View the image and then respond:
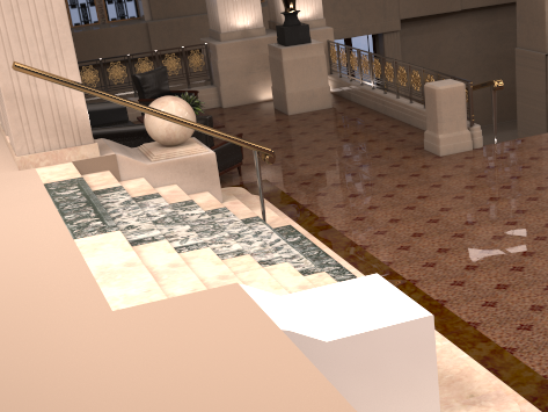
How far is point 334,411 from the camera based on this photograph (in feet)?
14.9

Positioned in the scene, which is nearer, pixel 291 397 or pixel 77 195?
pixel 291 397

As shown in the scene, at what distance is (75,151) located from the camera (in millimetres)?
9878

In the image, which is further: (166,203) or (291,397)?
(166,203)

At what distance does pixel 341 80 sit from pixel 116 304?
1075 centimetres

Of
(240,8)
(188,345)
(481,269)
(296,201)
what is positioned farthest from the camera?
(240,8)

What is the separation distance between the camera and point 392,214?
10.4 metres

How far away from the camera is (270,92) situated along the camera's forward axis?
1683 centimetres

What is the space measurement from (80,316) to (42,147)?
4039 mm

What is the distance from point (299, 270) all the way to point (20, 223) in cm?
217

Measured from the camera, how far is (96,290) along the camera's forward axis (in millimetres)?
6442

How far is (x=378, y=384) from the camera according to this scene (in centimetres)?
582

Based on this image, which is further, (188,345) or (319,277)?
(319,277)

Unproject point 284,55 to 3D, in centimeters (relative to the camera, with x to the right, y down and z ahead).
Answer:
(17, -216, 1540)

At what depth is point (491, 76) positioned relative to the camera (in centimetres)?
2622

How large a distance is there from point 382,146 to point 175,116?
4270 mm

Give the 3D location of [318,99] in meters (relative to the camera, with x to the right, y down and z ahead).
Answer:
(0.67, -1.57, 15.68)

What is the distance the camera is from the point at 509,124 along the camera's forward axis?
26298 mm

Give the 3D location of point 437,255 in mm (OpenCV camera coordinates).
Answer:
(1460, 438, 9092)

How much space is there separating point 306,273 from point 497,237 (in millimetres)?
2169

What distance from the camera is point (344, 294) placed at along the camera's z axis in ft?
20.6

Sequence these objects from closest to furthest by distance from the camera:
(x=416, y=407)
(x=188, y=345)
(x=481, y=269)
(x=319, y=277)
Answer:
(x=188, y=345), (x=416, y=407), (x=319, y=277), (x=481, y=269)

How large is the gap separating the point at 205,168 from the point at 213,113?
20.2 feet
